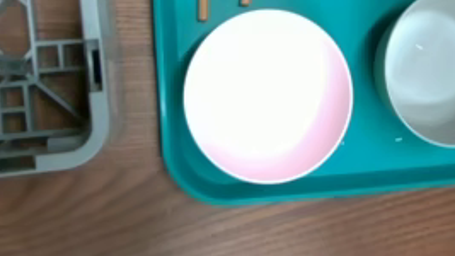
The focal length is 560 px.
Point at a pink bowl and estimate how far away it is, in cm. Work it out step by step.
Position in the image: (268, 93)
Opposite edges: (268, 11), (268, 183)
Span in pixels = 183 - 11 = 172 px
True span ~ 11.9 cm
Distance = focal length * true span / span in pixels = 560 * 11.9 / 172 = 38.7 cm
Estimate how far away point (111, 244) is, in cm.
40.9
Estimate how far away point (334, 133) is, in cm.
39.8
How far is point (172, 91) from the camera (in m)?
0.408
